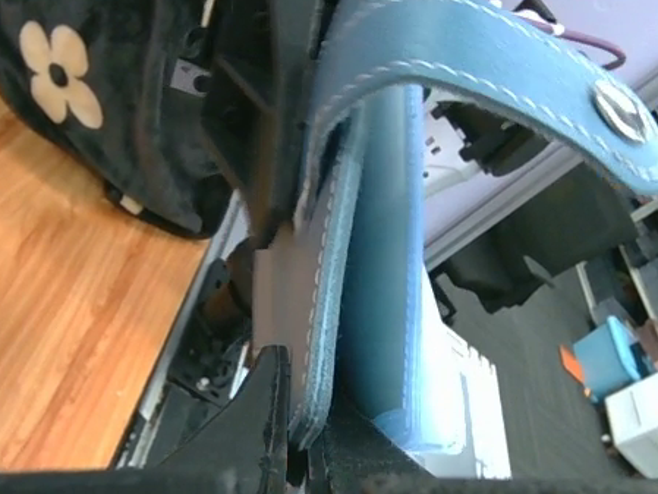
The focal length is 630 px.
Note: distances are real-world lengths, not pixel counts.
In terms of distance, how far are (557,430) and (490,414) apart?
259.9 centimetres

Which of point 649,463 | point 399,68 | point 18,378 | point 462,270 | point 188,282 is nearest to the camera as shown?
point 399,68

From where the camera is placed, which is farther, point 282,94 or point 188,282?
point 188,282

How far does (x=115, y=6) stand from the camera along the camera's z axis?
22.88 inches

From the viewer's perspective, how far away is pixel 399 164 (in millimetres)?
114

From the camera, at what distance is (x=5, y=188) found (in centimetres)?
61.0

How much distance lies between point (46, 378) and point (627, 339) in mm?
4395

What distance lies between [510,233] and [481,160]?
2.20 metres

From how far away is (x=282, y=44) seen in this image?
0.16 meters

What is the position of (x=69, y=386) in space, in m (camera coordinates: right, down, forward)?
(-0.226, 0.121, 0.534)

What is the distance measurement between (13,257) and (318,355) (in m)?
0.55

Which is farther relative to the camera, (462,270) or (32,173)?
(462,270)

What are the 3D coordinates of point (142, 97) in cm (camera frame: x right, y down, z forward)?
(-18.2, -14.5, 61.5)

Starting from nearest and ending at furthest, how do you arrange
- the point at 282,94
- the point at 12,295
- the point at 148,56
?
the point at 282,94 → the point at 12,295 → the point at 148,56

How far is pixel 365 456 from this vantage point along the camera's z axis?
8.1 centimetres

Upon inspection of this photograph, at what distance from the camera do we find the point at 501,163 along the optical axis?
554 millimetres

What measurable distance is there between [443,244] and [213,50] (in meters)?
0.78

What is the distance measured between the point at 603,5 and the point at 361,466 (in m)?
0.82

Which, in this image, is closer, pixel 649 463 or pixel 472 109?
pixel 472 109

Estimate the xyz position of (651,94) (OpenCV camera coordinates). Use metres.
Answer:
(0.401, -0.189, 0.812)

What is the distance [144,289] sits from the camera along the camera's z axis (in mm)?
663

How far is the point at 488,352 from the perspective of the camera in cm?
331.3

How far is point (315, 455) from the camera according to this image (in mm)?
84
